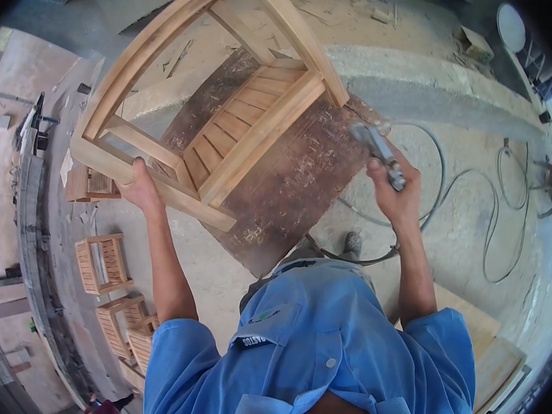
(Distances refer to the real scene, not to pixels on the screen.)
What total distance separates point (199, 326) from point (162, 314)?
0.077m

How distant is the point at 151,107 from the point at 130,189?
1.003 metres

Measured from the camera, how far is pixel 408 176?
0.770 ft

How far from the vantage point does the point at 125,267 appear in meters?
1.543

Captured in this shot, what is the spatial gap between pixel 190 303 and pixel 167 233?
0.460 feet

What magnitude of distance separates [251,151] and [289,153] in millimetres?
258

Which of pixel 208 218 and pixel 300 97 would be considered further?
pixel 208 218

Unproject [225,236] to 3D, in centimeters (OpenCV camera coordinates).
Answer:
(-18.0, 10.6, 73.4)

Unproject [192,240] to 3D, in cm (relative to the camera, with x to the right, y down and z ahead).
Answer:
(-60.6, 24.3, 144.2)

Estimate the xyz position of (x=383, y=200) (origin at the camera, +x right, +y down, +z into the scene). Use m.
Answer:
(0.142, -0.010, 0.255)

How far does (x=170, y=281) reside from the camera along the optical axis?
1.052 feet

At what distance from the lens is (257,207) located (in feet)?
2.366

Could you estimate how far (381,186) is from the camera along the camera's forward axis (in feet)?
0.830

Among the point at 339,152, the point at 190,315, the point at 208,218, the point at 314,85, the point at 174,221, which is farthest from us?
the point at 174,221

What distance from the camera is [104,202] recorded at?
1701mm

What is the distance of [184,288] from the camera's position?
34.0 cm

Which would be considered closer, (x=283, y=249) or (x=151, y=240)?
(x=151, y=240)

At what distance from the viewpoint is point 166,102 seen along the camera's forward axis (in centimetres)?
99.6

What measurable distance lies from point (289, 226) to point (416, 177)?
1.606 feet

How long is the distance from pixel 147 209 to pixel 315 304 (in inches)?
13.36

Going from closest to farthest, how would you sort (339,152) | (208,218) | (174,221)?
1. (208,218)
2. (339,152)
3. (174,221)

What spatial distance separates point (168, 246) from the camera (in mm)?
352
